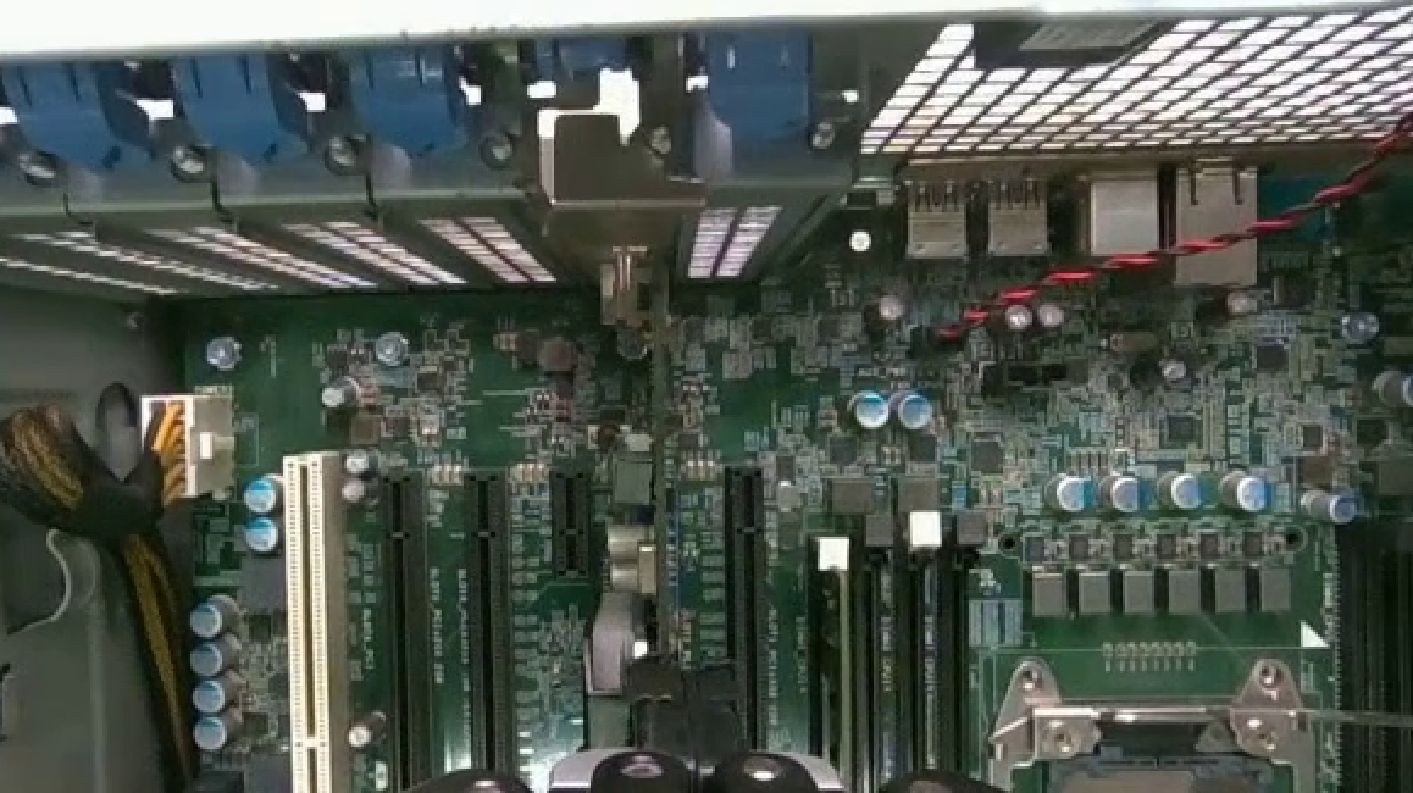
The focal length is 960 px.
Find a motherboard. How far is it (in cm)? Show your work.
Location: (1018, 547)
Endpoints: (226, 499), (1359, 569)
Size in pixels = sqrt((1359 - 226)**2 + (569 - 499)**2) = 1135 px
True size ~ 27.2 cm
Depth = focal length * true size / size in pixels = 960 * 27.2 / 1135 = 23.0 cm
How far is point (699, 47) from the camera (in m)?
0.115
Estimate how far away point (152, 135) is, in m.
0.122
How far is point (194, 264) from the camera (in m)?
0.175
